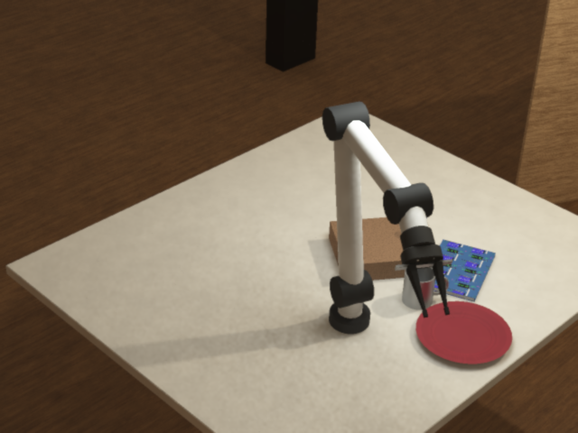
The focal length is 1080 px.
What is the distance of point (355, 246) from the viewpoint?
248.6 centimetres

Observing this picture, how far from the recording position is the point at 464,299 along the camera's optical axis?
2700 mm

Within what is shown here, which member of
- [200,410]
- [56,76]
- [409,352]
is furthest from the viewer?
[56,76]

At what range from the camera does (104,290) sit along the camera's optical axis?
2688 mm

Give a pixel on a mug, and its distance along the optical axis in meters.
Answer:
(425, 286), 2.622 meters

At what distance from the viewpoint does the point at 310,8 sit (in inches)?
195.83

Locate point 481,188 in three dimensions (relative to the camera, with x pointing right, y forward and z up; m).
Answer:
(0.556, 3.128, 0.082)

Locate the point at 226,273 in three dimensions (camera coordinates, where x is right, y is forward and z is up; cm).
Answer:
(-16.0, 275.7, -14.6)

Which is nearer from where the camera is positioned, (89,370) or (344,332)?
(344,332)

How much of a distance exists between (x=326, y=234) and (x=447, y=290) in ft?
1.257

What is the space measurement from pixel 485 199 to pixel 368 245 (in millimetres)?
480

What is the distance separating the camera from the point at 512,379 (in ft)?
11.025

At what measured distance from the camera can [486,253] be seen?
112.03 inches

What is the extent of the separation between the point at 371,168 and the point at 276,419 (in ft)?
1.895

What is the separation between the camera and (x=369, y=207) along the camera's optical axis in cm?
302.5

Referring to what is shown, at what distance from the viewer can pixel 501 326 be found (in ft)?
8.527

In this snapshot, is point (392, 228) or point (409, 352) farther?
point (392, 228)

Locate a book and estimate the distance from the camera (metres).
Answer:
(465,269), 2.784 metres

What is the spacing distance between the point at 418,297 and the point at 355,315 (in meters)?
0.405
